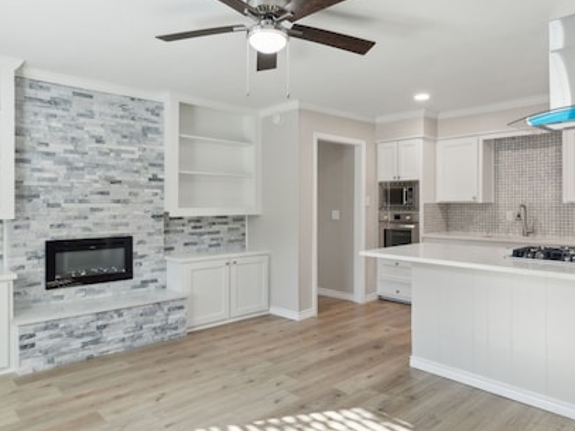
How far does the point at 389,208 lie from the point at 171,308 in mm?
3057

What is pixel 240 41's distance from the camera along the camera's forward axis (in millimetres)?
3168

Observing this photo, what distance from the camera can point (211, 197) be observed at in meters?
5.29

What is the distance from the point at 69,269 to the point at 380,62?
10.9 ft

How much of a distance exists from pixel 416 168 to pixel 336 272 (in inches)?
70.2

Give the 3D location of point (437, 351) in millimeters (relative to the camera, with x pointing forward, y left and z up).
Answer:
(3504, -1172, -1057)

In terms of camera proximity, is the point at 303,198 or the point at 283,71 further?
the point at 303,198

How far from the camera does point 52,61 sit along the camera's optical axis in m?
3.63

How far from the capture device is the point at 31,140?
154 inches

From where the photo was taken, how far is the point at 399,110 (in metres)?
5.44

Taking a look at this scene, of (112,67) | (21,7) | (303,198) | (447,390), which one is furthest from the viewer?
(303,198)

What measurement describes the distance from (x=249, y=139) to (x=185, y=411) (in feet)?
11.2

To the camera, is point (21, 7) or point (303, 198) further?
point (303, 198)

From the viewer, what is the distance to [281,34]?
239cm

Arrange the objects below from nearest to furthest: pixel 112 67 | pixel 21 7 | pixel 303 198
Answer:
pixel 21 7, pixel 112 67, pixel 303 198

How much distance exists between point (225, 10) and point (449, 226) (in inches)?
174

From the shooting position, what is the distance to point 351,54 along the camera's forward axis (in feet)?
11.2

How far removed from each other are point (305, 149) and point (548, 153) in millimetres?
2802

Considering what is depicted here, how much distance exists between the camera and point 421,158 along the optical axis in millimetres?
5495

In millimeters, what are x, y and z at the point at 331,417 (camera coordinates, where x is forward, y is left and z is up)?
(2815, -275, -1259)

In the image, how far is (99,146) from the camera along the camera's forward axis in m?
4.30

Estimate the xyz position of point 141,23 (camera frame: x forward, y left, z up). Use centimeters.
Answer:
(286, 94, 124)

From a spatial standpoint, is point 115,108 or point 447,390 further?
point 115,108
